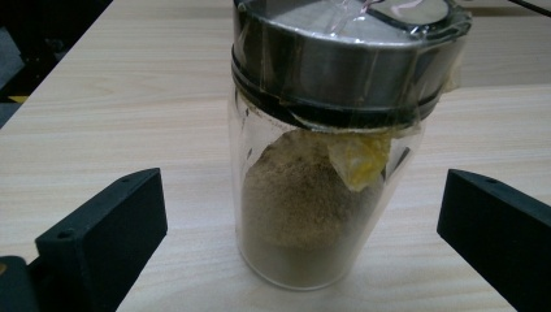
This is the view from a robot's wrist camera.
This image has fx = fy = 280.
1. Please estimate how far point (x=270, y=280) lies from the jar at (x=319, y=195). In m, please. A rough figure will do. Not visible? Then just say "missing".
0.06 m.
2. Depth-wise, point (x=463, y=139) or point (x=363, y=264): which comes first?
Point (x=363, y=264).
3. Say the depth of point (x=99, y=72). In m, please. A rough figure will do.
0.24 m.
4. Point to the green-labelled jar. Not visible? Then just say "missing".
missing
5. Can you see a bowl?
No.
